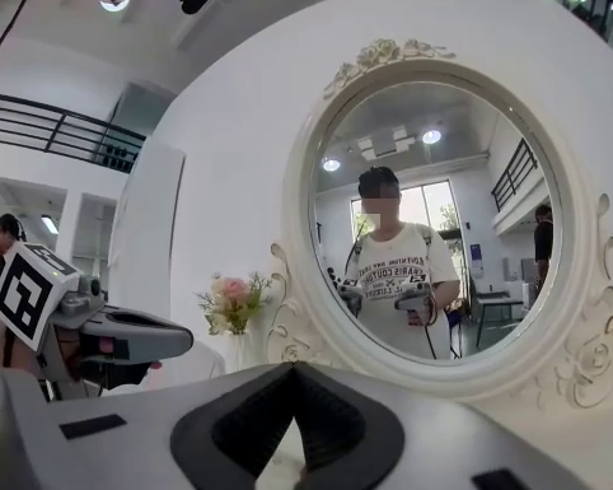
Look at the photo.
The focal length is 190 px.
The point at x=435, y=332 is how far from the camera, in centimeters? 25.1
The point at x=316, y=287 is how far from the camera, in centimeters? 33.4
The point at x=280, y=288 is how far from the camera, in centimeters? 38.7
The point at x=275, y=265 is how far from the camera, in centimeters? 40.8
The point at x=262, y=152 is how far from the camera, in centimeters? 53.2
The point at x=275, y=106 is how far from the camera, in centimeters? 54.4
